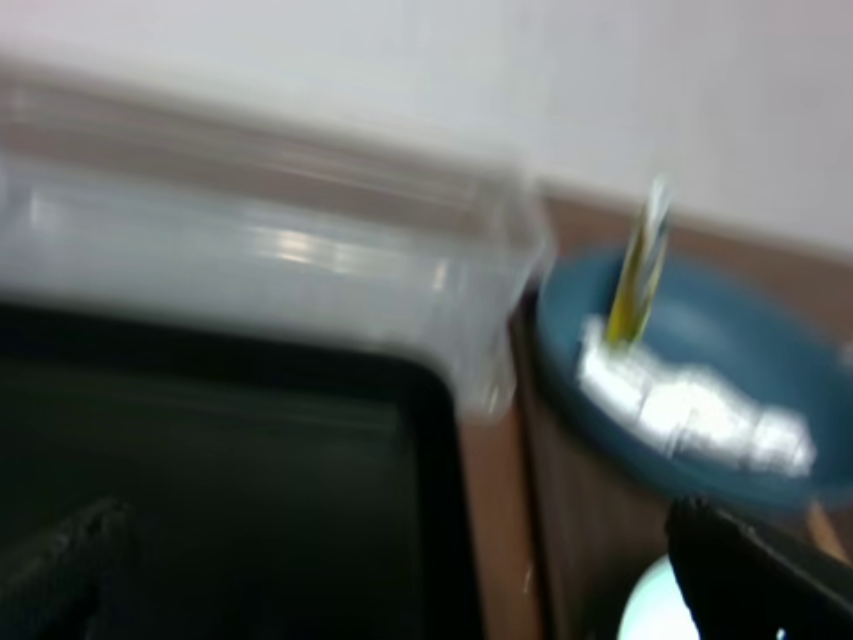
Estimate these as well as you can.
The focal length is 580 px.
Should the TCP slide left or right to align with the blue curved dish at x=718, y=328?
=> Right.
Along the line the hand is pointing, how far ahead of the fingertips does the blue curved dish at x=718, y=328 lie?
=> Around 28.7cm.
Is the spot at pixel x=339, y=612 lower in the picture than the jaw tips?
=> Yes.
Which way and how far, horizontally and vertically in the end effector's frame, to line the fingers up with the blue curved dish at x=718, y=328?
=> Right by 22.2cm, down by 10.8cm.
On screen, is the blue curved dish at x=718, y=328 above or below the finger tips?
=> Above.
